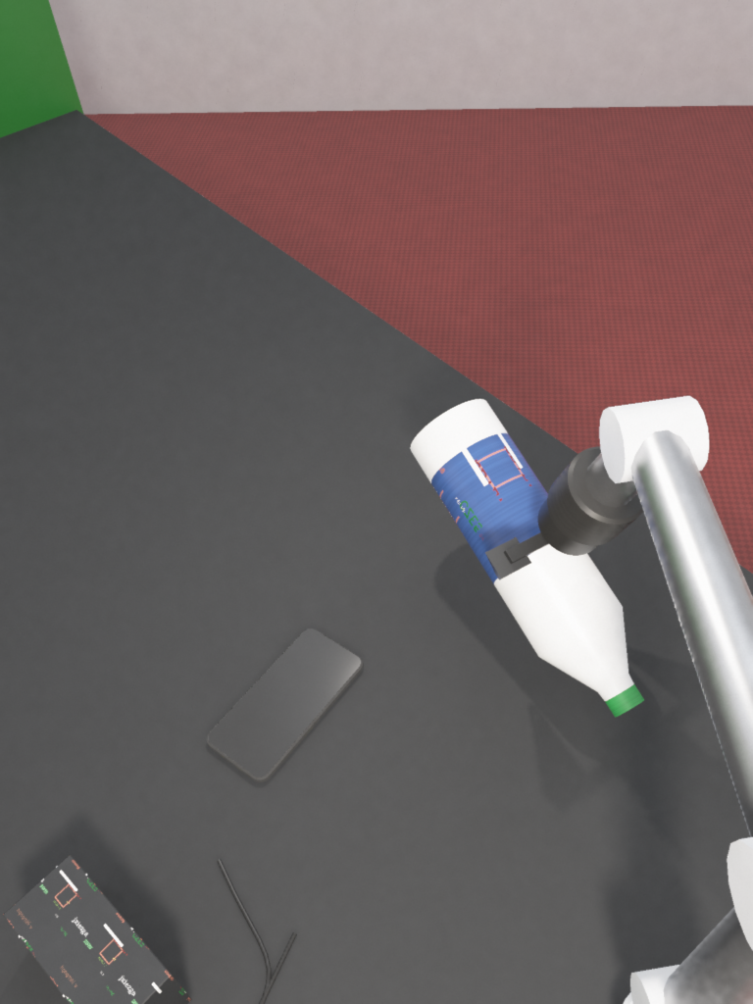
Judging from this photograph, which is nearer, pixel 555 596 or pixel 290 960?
pixel 290 960

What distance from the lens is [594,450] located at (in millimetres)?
696

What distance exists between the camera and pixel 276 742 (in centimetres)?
82.9

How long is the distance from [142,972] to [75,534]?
0.519m

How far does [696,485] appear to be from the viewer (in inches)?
21.87

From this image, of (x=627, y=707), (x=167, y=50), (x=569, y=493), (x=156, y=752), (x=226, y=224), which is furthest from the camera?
(x=167, y=50)

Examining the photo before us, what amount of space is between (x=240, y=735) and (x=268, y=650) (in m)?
0.100

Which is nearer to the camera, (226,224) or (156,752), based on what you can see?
(156,752)

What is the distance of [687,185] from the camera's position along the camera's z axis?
9.407ft

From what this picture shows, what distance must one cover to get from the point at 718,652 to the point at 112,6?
137.67 inches

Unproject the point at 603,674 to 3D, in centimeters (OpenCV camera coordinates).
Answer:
(19.9, 15.0, 78.3)

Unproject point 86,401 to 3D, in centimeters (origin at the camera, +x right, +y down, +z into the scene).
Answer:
(-38.4, -13.3, 118.9)

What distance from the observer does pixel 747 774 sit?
41.0cm

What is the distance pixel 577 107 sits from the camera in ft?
10.770

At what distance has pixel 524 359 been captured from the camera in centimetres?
234.2

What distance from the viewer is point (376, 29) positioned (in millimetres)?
3162

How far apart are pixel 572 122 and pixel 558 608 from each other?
288.2cm
